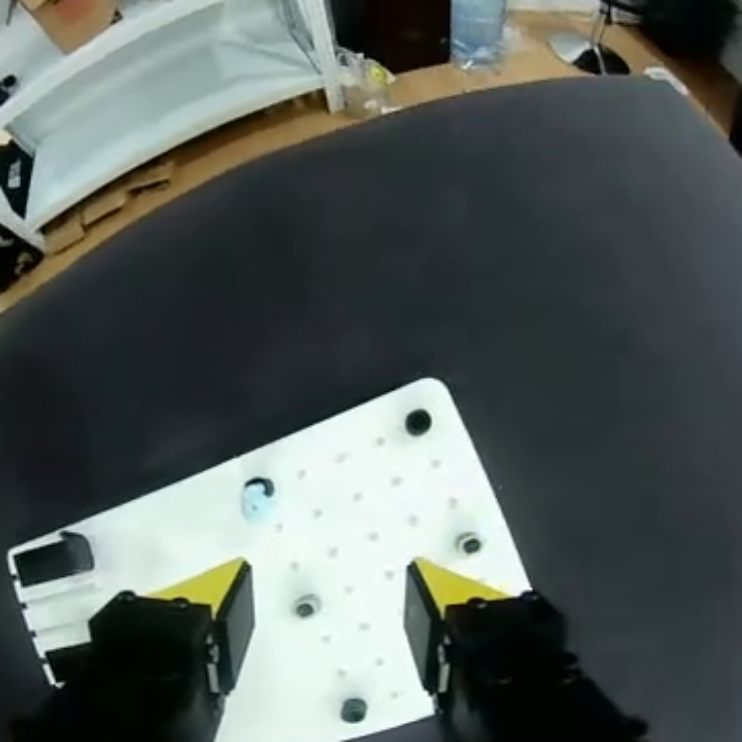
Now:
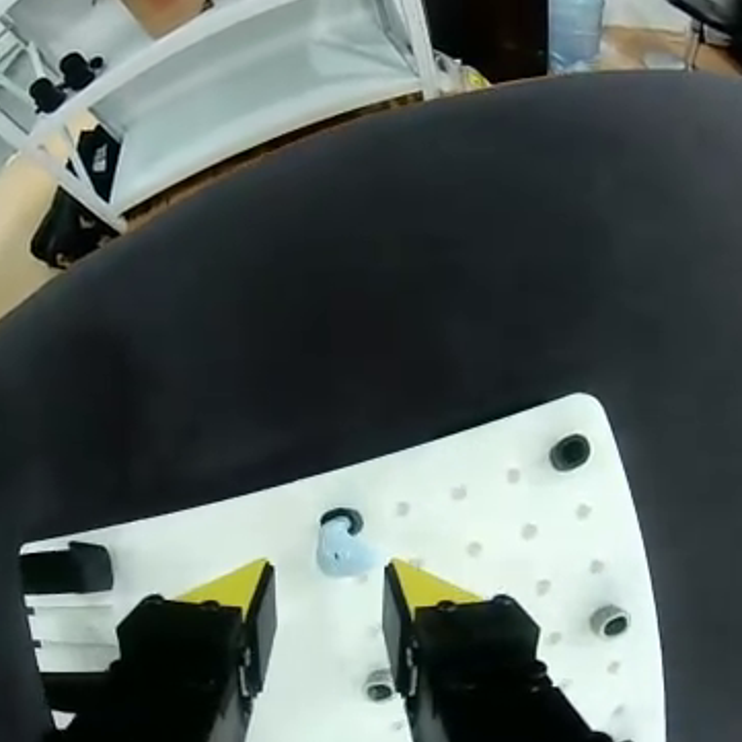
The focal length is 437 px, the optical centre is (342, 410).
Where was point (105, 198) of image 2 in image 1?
[21, 214]
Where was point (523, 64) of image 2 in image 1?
[426, 52]
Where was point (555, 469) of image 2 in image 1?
[410, 435]
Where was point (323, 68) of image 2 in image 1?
[229, 70]
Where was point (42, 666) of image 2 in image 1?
[42, 652]
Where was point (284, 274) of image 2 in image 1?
[199, 304]
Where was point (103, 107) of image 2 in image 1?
[16, 124]
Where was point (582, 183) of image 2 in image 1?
[436, 205]
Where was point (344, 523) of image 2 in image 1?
[259, 487]
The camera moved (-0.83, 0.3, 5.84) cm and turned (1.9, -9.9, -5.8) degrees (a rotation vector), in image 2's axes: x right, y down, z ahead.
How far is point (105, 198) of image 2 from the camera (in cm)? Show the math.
Match in image 1: (21, 214)
Lens distortion: too large to triangulate
Depth by eye ≈ 122.2 cm
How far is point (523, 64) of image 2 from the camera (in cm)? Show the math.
Match in image 1: (426, 52)
Lens distortion: too large to triangulate
Depth by eye ≈ 100.0 cm
